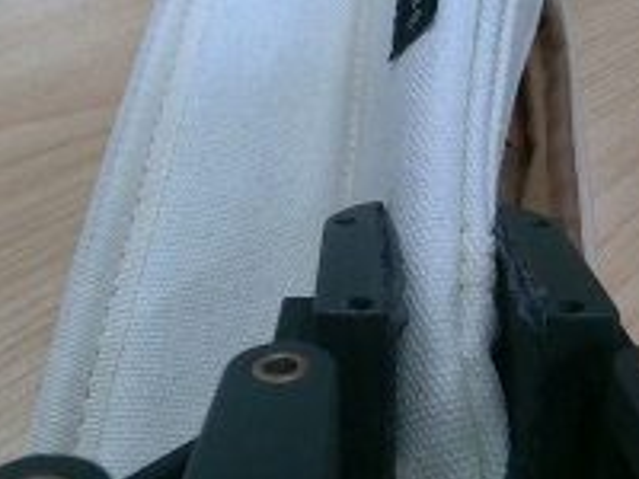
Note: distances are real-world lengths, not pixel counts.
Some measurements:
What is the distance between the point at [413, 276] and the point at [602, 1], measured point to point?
Roughly 168 mm.
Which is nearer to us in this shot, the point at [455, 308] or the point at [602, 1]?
The point at [455, 308].
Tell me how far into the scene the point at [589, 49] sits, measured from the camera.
Roughly 211 mm.
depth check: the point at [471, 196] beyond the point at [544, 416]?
Yes.
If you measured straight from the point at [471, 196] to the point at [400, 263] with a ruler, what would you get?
Roughly 16 mm.
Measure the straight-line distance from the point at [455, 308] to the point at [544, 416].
Roughly 21 mm.
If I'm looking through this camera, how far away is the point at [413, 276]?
Roughly 101 mm.
